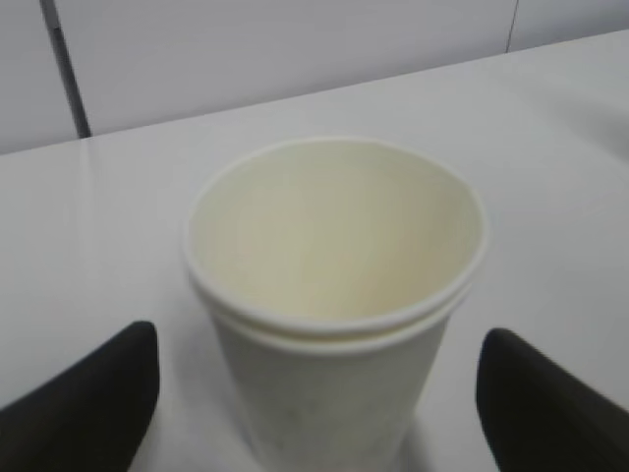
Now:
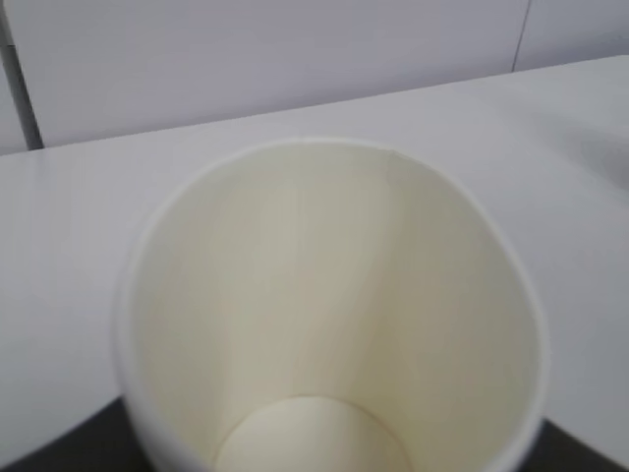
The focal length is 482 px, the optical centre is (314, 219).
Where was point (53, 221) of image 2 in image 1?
[111, 196]
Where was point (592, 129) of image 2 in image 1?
[576, 103]
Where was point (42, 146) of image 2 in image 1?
[90, 132]
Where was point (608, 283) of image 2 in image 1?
[576, 234]
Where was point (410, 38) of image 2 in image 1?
[410, 24]
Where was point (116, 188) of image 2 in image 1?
[159, 167]
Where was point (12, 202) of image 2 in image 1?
[74, 181]
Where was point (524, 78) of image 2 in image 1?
[517, 56]
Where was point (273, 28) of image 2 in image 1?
[286, 20]
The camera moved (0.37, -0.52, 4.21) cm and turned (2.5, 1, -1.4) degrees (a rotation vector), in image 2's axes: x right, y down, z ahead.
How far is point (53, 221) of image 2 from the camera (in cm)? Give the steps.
Match in image 1: (111, 196)
Lens distortion: small
Without the rotation = (111, 196) rotated by (-2.5, -1, 1.4) degrees = (102, 212)
Shift in x = 102 - 53 = 49 px
Pixels from centre = 102 - 314 = -212 px
Depth = (focal length × move right - pixels from centre × move ahead) / shift = (482 × 0.37 - (-212) × 4.21) / 49 = (178.34 - (-892.52)) / 49 = 1070.86 / 49 = 21.9 cm
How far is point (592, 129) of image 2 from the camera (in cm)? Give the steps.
Match in image 1: (576, 103)
Lens distortion: small
Without the rotation = (576, 103) rotated by (-2.5, -1, 1.4) degrees = (565, 132)
Shift in x = 565 - 592 = -27 px
Pixels from centre = 565 - 314 = 251 px
Depth = (focal length × move right - pixels from centre × move ahead) / shift = (482 × 0.37 - 251 × 4.21) / (-27) = (178.34 - 1056.71) / (-27) = -878.37 / (-27) = 32.5 cm
